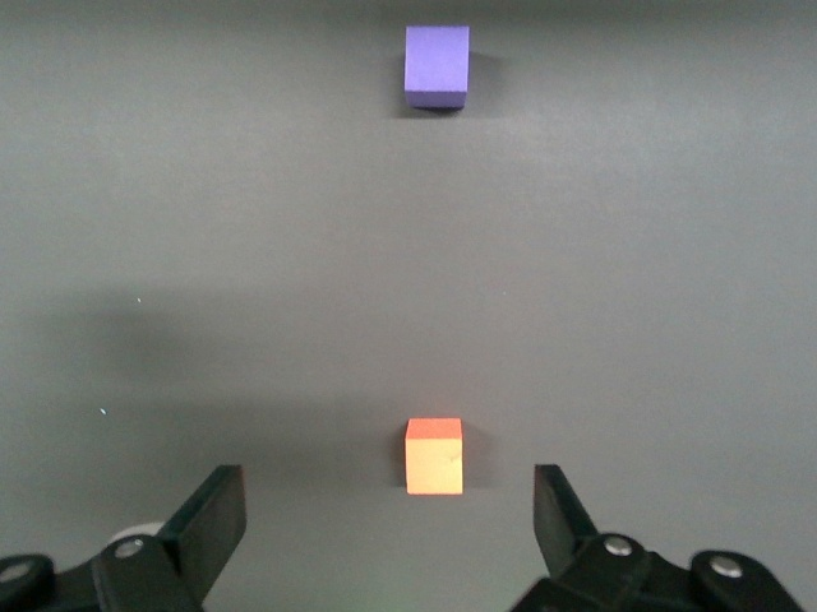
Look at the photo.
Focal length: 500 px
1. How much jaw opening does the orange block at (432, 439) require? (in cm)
approximately 5.9 cm
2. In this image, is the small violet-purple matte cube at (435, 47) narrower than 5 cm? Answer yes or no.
no
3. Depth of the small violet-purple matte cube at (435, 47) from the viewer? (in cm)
approximately 47.7 cm
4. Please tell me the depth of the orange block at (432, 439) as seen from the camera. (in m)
approximately 0.533 m
